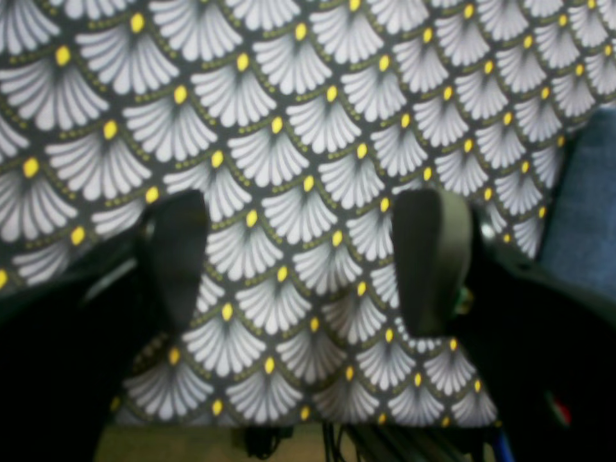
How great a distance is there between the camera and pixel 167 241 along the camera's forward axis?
0.266 feet

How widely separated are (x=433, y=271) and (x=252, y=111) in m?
0.096

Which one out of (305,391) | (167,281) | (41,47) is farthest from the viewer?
(305,391)

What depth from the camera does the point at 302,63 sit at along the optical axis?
143mm

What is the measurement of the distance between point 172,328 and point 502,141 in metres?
0.171

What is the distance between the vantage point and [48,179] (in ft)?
0.389

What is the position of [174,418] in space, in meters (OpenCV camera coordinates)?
(-0.053, 0.074, 0.135)

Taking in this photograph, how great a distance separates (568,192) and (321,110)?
139mm

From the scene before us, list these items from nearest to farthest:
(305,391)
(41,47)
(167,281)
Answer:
(167,281) < (41,47) < (305,391)

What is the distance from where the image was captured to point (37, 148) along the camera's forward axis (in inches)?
4.62

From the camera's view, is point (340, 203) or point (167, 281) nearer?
point (167, 281)

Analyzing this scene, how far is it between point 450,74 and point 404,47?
26 millimetres

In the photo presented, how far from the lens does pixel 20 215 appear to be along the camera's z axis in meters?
0.117

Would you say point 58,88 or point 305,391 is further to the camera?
point 305,391

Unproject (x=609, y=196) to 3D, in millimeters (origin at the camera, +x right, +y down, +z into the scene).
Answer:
(147, -17, 170)

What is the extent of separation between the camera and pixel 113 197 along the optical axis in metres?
0.125

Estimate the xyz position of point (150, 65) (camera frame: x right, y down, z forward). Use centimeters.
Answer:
(-5.7, -6.0, 12.6)

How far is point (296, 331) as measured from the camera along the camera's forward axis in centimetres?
14.9

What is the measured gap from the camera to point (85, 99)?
121 mm

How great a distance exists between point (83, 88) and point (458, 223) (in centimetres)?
12.9

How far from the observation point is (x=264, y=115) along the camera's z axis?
14.0 centimetres

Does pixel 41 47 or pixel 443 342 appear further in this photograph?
pixel 443 342

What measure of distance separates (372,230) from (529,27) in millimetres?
131
